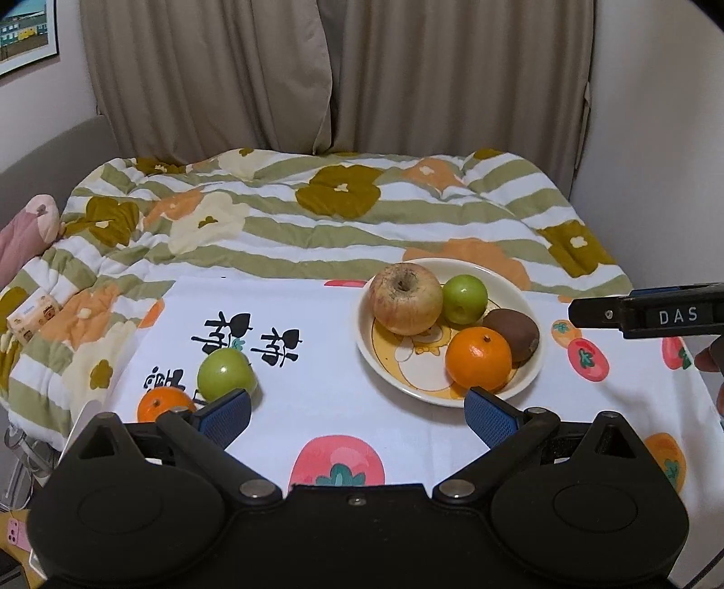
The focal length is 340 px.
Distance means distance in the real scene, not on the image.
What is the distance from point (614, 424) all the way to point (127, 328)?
0.809 m

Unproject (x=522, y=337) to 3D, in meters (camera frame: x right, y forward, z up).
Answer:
(0.159, 0.296, -0.022)

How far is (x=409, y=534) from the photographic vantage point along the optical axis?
49 mm

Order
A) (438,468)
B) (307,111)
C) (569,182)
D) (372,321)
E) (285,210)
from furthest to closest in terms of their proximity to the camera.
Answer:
(569,182) → (307,111) → (285,210) → (372,321) → (438,468)

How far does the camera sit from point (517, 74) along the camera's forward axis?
95.7 cm

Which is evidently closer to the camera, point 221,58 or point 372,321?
point 372,321

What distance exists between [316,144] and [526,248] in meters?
0.838

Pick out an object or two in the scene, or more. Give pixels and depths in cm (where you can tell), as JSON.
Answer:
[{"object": "white fruit-print cloth", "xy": [344, 408], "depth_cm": 29.9}, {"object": "small orange", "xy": [164, 403]}]

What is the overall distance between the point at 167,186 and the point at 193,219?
0.362 metres

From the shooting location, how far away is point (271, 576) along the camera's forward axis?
0.039 metres

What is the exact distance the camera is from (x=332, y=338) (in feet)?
1.177

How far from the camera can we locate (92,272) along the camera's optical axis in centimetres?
74.5

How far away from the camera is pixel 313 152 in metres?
1.183

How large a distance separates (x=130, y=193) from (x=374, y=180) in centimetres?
90.1

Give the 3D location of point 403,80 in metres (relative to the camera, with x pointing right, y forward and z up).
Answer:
(0.176, 1.048, 0.888)

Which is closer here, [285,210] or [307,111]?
[285,210]

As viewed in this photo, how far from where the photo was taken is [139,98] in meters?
1.056

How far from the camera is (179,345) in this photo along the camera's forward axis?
0.352 m
